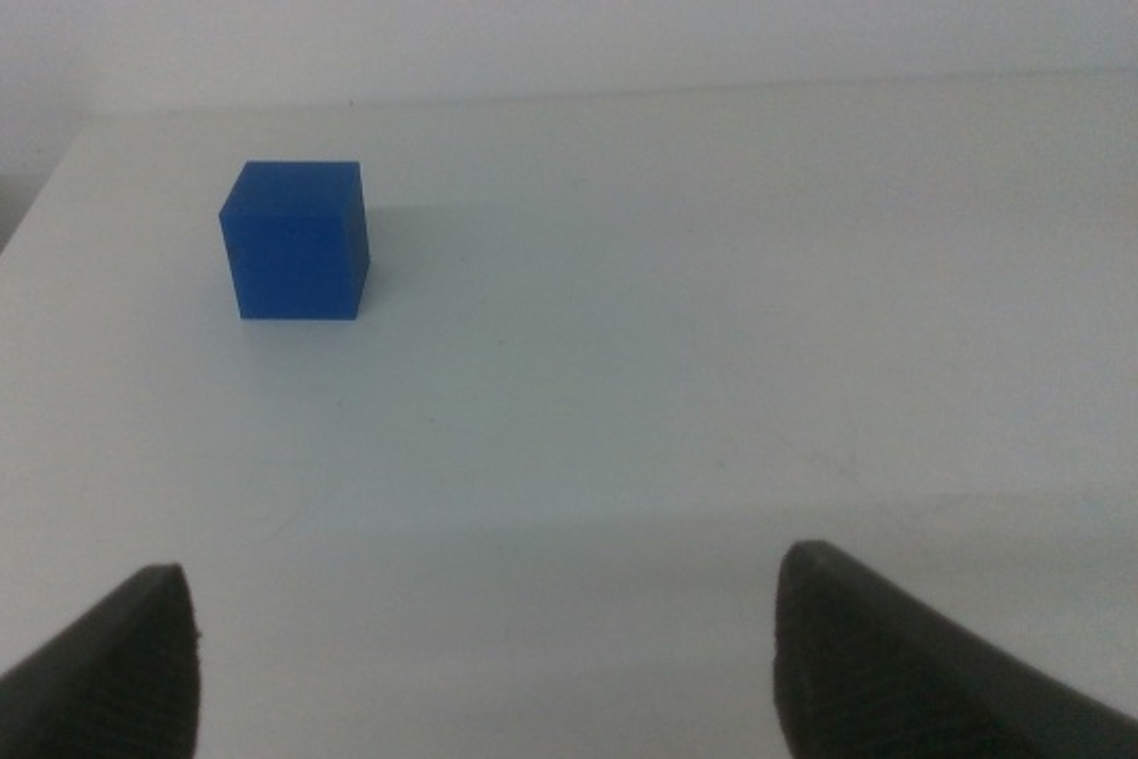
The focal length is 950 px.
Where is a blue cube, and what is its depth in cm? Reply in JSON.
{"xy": [291, 213], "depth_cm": 36.4}
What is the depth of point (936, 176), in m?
0.490
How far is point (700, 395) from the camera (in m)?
0.352
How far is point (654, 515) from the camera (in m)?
0.303
